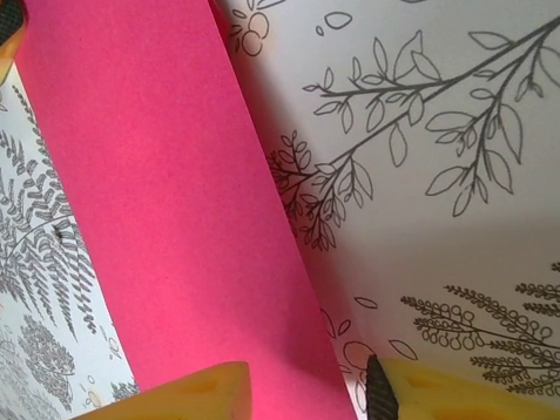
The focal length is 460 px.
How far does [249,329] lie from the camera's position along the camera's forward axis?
0.121 metres

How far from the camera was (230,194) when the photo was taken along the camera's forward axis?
0.109m

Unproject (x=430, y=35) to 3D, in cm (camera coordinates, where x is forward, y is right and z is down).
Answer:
(6.9, 2.3, -2.7)

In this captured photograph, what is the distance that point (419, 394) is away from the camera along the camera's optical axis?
72 mm

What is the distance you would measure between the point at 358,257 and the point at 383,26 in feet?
0.145

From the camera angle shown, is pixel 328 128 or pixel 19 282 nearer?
pixel 328 128

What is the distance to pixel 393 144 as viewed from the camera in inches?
3.11

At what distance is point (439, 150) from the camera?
0.243 ft

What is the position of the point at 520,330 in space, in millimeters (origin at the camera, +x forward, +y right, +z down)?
(76, 41, 21)

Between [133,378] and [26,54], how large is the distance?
0.125m

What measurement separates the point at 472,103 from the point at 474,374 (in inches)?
2.01

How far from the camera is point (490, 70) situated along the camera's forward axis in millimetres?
65

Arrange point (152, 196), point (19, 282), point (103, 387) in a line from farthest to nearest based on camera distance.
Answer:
1. point (19, 282)
2. point (103, 387)
3. point (152, 196)

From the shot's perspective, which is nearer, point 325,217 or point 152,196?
point 325,217

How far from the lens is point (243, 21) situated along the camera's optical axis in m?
0.090

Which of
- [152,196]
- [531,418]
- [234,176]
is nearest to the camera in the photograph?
[531,418]

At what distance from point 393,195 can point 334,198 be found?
0.52 inches

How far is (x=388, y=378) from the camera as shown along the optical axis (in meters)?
0.078

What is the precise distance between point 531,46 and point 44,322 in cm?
24.0

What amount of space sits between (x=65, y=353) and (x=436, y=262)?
205mm

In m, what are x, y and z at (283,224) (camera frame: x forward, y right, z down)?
(0.101, 0.001, 0.003)

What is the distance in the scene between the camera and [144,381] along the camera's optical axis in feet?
0.576
